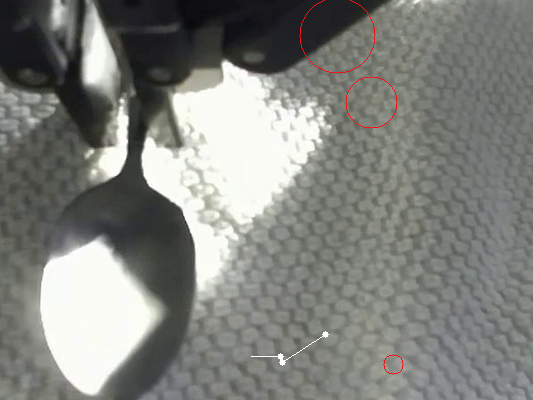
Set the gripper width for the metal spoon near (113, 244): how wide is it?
32 mm
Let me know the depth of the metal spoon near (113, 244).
140 mm
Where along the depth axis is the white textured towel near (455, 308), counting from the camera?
171 mm
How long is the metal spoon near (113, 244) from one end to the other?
49 mm
